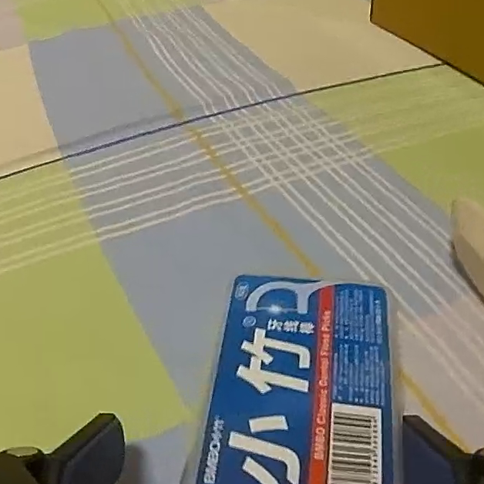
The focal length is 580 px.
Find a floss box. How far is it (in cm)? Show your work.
Position in the image: (295, 410)
Edges: (206, 411), (400, 428)
Size in pixels = sqrt((400 - 206)**2 + (428 - 411)**2) = 195 px
Real size ~ 4.9 cm
Depth = focal length * real size / size in pixels = 580 * 4.9 / 195 = 14.6 cm
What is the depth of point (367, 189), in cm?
26.8
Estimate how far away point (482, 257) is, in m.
0.209
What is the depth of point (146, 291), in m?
0.220
